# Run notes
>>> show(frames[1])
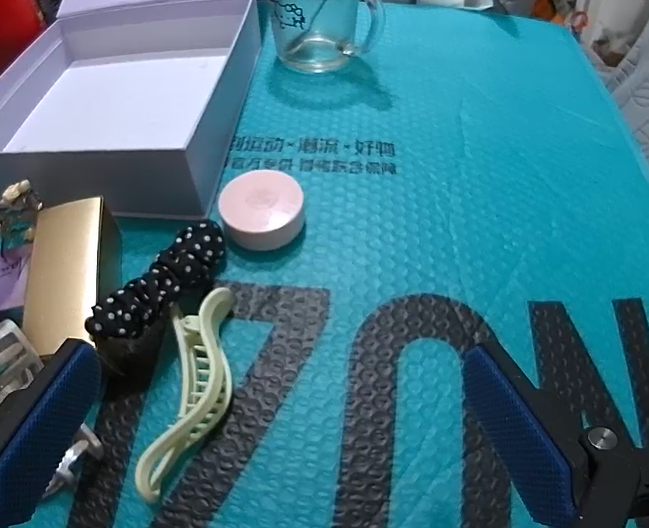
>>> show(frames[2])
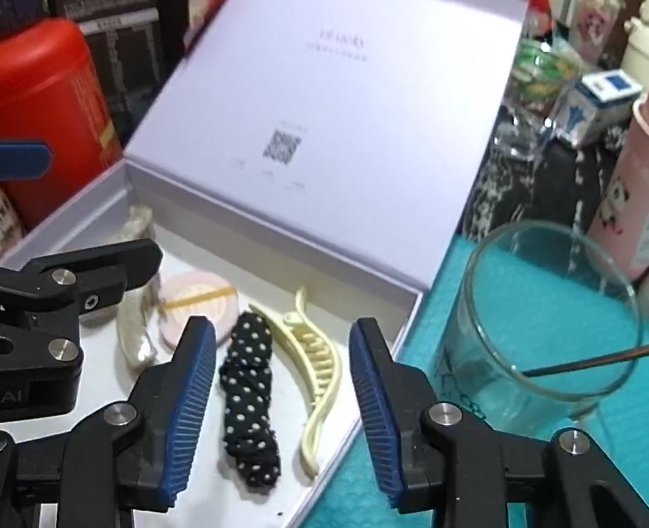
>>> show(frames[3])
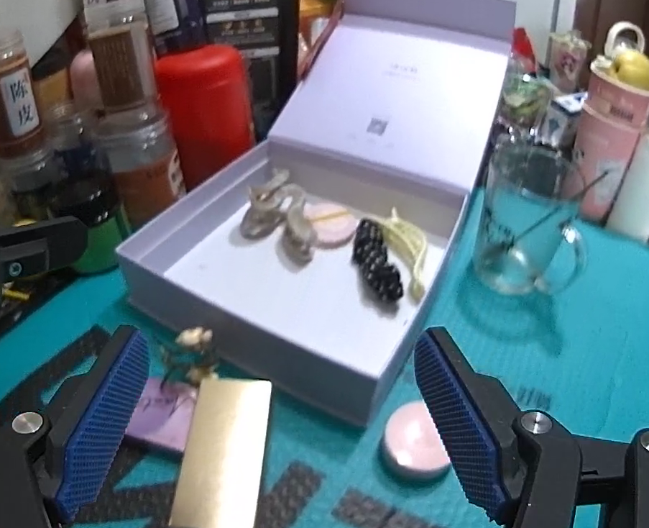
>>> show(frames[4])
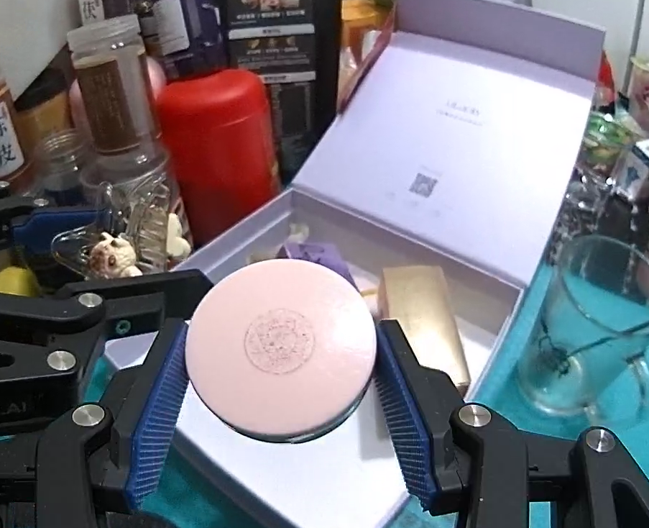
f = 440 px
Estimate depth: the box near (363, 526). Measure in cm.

23.4 centimetres

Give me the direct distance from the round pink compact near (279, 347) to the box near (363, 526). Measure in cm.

19.0 centimetres

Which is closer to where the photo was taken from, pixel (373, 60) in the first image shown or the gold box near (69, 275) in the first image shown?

the gold box near (69, 275) in the first image shown

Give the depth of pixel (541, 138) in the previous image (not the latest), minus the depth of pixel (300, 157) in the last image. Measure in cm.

14.2 centimetres

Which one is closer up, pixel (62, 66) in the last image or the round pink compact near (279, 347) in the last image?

the round pink compact near (279, 347) in the last image

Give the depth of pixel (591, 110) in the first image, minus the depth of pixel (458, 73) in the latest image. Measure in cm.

-5.7 centimetres

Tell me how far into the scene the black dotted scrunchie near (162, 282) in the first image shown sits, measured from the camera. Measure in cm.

20.6 centimetres

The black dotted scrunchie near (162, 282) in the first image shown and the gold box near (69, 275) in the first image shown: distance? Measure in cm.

5.2 centimetres

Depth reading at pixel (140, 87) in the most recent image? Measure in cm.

29.6 centimetres

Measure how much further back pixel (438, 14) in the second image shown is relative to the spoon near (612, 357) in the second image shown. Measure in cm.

10.7 centimetres

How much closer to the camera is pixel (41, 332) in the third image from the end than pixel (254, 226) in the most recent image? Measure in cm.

28.4 centimetres

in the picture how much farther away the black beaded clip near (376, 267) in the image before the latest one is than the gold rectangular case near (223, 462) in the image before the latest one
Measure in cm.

13.4 centimetres

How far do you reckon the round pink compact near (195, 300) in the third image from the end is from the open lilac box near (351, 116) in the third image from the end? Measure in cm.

14.6 centimetres

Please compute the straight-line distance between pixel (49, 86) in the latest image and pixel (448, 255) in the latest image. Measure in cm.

38.3 centimetres

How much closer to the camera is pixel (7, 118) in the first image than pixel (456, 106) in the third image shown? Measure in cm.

11.7 centimetres

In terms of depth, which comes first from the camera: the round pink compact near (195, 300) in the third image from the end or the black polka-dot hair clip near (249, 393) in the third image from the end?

the black polka-dot hair clip

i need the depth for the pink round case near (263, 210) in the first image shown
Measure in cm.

24.6 centimetres

